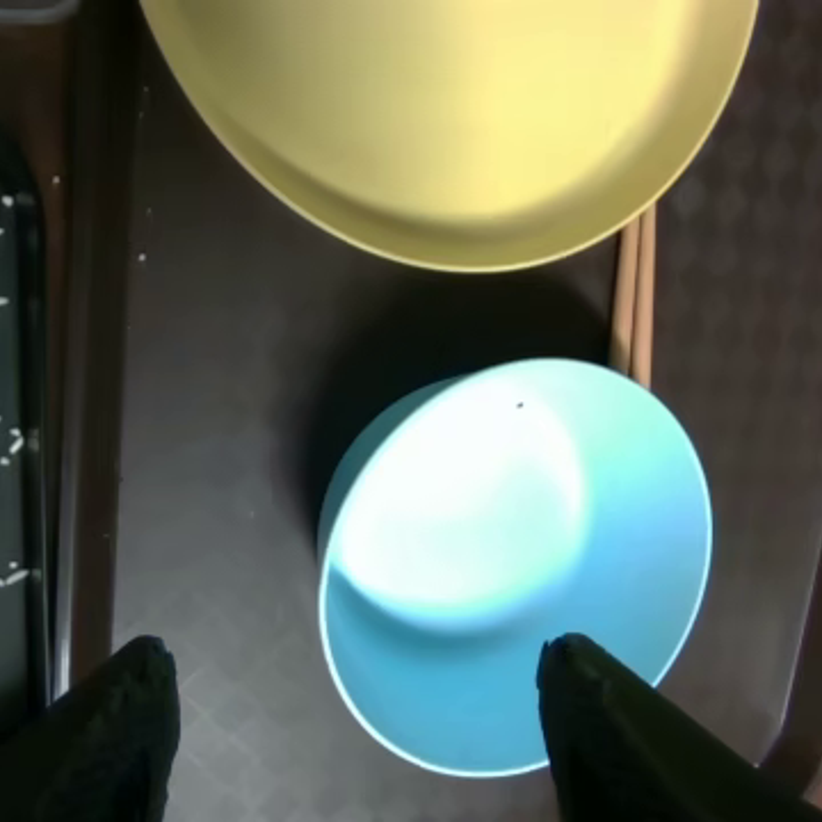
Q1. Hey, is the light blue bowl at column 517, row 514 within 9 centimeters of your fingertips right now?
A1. no

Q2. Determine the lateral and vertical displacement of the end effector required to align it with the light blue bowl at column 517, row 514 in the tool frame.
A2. 5.6 centimeters to the right; 6.9 centimeters down

